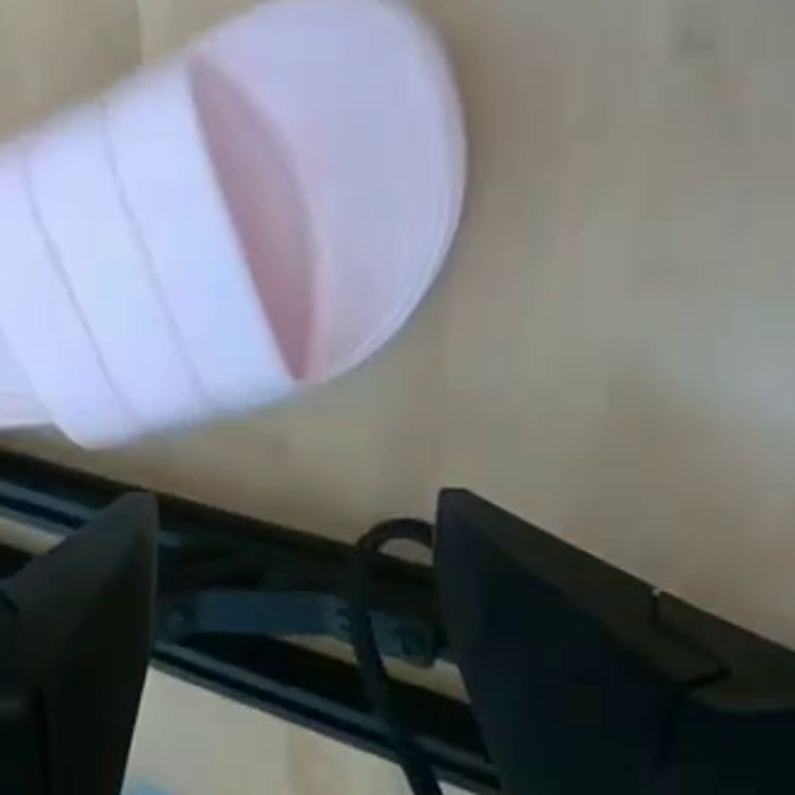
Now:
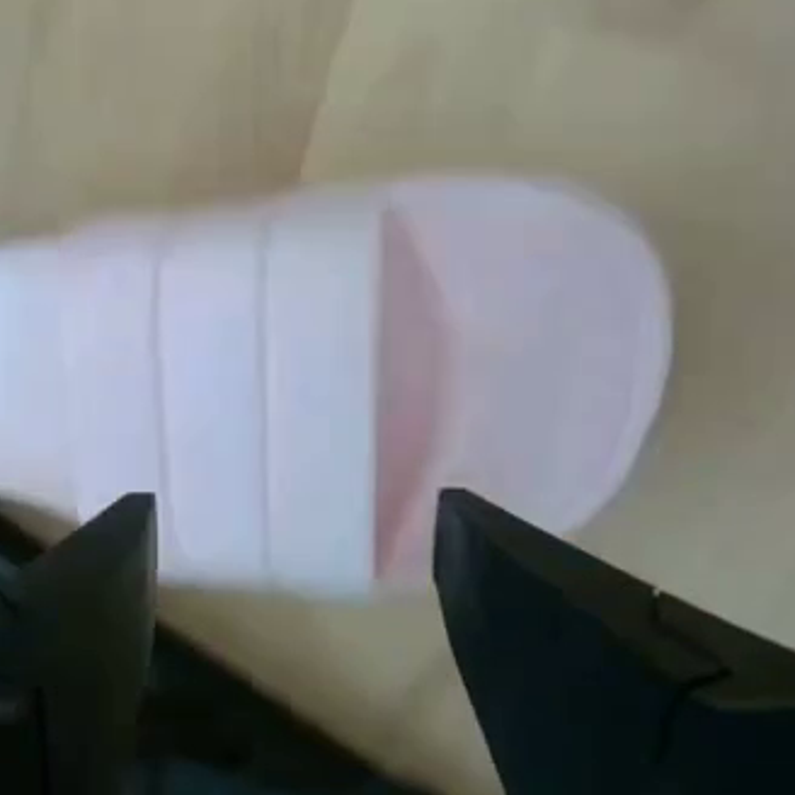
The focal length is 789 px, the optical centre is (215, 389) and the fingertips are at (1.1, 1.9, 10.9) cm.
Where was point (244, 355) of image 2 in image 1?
[120, 225]
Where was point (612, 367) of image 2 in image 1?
[411, 128]
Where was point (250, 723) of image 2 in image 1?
[263, 552]
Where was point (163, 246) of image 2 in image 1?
[29, 157]
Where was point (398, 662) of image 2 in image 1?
[370, 465]
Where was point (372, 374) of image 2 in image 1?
[223, 203]
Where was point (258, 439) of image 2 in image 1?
[157, 294]
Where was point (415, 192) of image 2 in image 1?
[216, 34]
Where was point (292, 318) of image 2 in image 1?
[145, 179]
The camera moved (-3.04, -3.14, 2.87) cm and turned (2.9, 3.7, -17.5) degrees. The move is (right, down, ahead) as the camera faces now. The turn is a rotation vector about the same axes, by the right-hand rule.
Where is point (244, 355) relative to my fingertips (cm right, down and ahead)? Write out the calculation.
Same point in image 1: (120, 225)
Lens distortion: small
Corrected for the turn = (120, 225) rotated by (-2.9, -3.7, 17.5) degrees = (118, 236)
Disparity in x = 118 - 244 = -126 px
Pixels from centre = 118 - 215 = -97 px
Depth = (focal length * move right - pixels from centre * move ahead) / disparity = (789 * (-3.04) - (-97) * 2.87) / (-126) = (-2398.56 - (-278.39)) / (-126) = -2120.17 / (-126) = 16.8 cm
Right of the camera = (x - centre x) * depth / focal length = (244 - 215) * 16.8 / 789 = 0.6 cm
Down from the camera = (y - centre y) * depth / focal length = (355 - 389) * 16.8 / 789 = -0.7 cm
From the fingertips = (right, down, depth) - fingertips = (0.6, -0.7, 16.8) - (1.1, 1.9, 10.9) = (-0.5, -2.6, 5.9) cm
Is that point where the fingertips would close? no
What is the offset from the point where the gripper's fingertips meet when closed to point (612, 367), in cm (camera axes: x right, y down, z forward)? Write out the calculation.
Same point in image 1: (411, 128)
Lens distortion: small
Corrected for the turn = (411, 128) rotated by (-2.9, -3.7, 17.5) degrees = (417, 236)
Disparity in x = 417 - 612 = -195 px
Pixels from centre = 417 - 215 = 202 px
Depth = (focal length * move right - pixels from centre * move ahead) / disparity = (789 * (-3.04) - 202 * 2.87) / (-195) = (-2398.56 - 579.74) / (-195) = -2978.3 / (-195) = 15.3 cm
Right of the camera = (x - centre x) * depth / focal length = (612 - 215) * 15.3 / 789 = 7.7 cm
Down from the camera = (y - centre y) * depth / focal length = (367 - 389) * 15.3 / 789 = -0.4 cm
From the fingertips = (right, down, depth) - fingertips = (7.7, -0.4, 15.3) - (1.1, 1.9, 10.9) = (6.6, -2.3, 4.4) cm
Is that point where the fingertips would close? no
